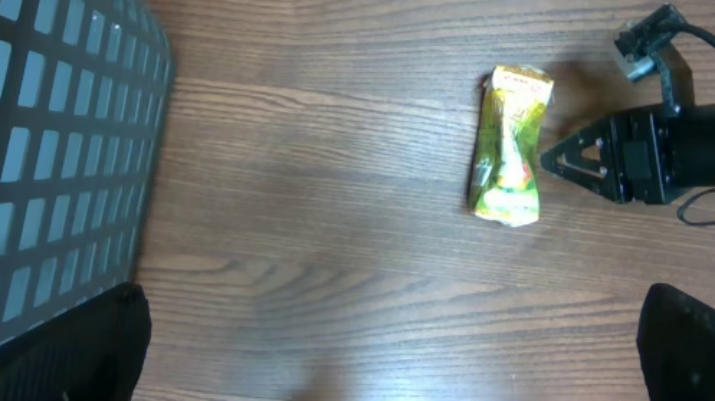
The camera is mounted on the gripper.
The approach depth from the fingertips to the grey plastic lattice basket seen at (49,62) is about 0.153 m.
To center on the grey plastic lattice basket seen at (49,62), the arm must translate left.
